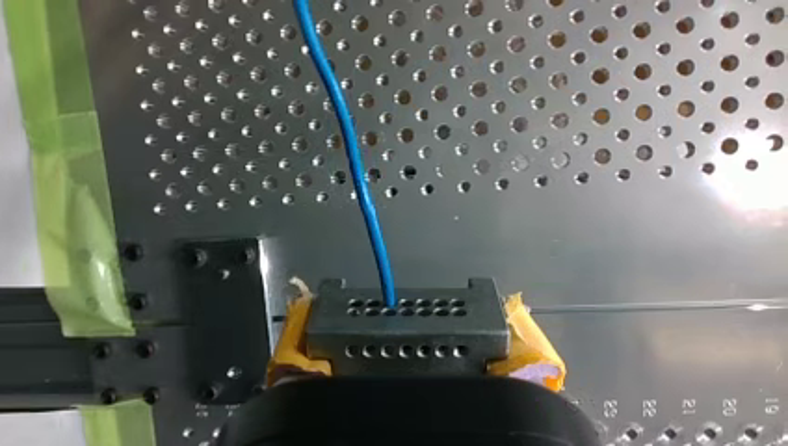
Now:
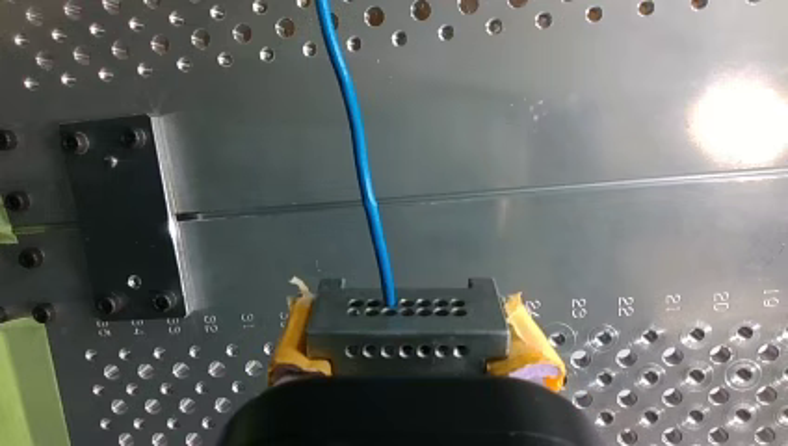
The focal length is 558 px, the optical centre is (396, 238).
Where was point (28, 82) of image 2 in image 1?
[157, 208]
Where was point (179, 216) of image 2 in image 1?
[275, 318]
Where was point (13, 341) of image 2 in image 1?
[122, 417]
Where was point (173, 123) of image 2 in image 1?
[276, 244]
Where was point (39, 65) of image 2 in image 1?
[168, 195]
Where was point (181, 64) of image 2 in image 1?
[286, 198]
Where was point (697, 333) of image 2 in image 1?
[710, 433]
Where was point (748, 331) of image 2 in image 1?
[752, 433]
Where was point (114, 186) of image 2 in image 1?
[223, 293]
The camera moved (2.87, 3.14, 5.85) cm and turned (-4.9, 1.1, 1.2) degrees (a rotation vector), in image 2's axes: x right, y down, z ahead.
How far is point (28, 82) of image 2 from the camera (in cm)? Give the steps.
Match in image 1: (157, 208)
Lens distortion: small
Without the rotation = (157, 208) rotated by (4.9, -1.1, -1.2) degrees = (141, 165)
Disparity in x = 141 - 28 = 113 px
Pixels from centre = 141 - 396 = -255 px
Depth = (focal length * move right - pixels from centre * move ahead) / disparity = (558 * 2.87 - (-255) * 5.85) / 113 = (1601.46 - (-1491.75)) / 113 = 3093.21 / 113 = 27.4 cm
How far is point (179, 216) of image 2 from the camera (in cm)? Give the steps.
Match in image 1: (275, 318)
Lens distortion: small
Without the rotation = (275, 318) rotated by (4.9, -1.1, -1.2) degrees = (266, 273)
Disparity in x = 266 - 179 = 87 px
Pixels from centre = 266 - 396 = -130 px
Depth = (focal length * move right - pixels from centre * move ahead) / disparity = (558 * 2.87 - (-130) * 5.85) / 87 = (1601.46 - (-760.5)) / 87 = 2361.96 / 87 = 27.1 cm
